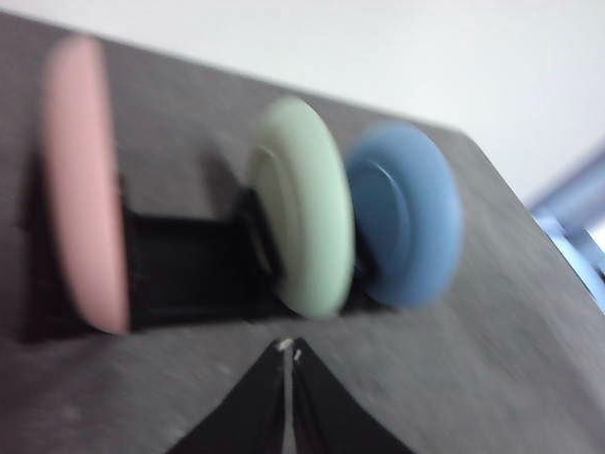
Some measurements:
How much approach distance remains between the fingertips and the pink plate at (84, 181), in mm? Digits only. 121
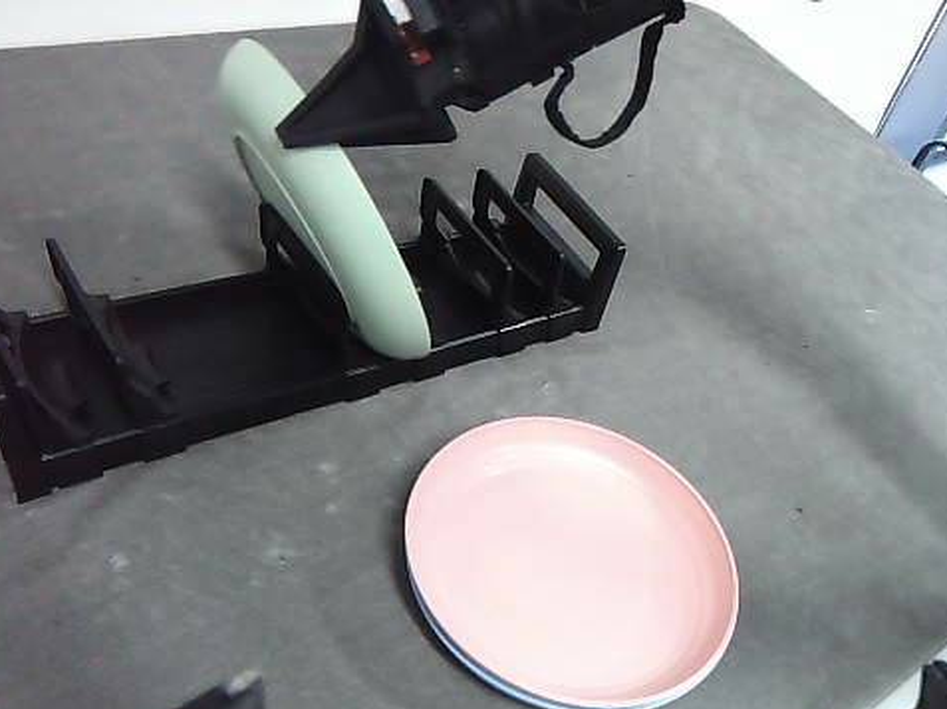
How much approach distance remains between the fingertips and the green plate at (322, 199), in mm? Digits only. 374
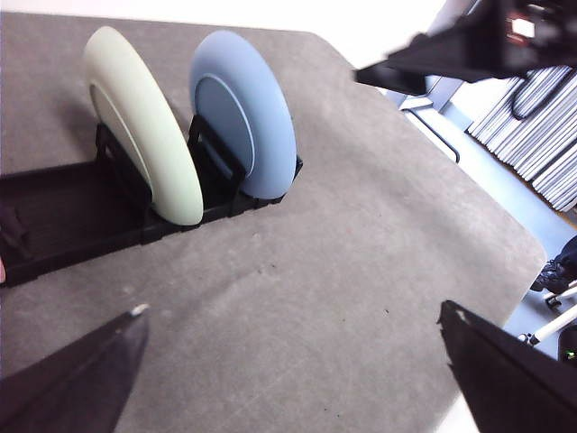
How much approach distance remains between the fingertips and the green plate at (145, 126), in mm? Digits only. 223
